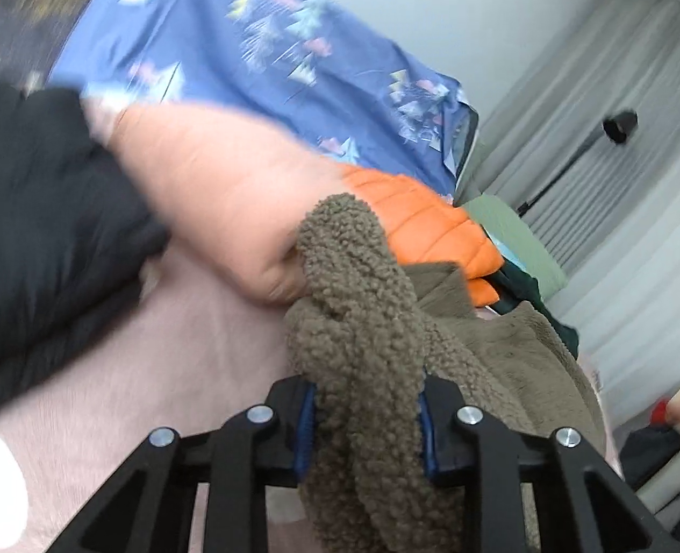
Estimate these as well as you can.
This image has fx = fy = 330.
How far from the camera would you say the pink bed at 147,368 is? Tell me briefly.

Maybe 7.5 in.

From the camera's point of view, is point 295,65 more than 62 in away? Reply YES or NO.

NO.

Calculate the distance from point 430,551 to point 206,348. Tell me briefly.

The distance is about 8.2 in.

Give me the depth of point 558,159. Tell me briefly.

Roughly 49.4 in.

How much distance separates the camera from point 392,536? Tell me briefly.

I'd say 2.7 in.

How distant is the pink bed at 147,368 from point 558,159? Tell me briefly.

I'd say 66.6 in.

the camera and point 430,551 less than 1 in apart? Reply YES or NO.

NO.

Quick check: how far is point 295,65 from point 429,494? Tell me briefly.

That's roughly 40.0 in.

